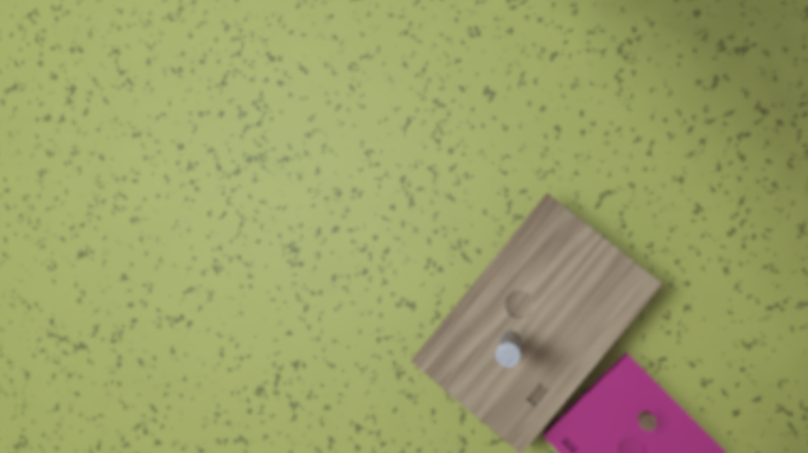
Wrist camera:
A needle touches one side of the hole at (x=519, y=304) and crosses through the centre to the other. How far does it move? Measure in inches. about 0.7 inches
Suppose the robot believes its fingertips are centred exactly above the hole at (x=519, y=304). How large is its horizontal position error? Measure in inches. about 0.4 inches
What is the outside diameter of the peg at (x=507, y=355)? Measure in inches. about 0.5 inches
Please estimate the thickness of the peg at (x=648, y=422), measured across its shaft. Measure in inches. about 0.4 inches
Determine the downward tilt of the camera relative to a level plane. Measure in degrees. about 78°
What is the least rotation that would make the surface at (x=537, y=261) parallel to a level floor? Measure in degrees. about 0°
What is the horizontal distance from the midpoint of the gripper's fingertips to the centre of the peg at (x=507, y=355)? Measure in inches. about 0.6 inches
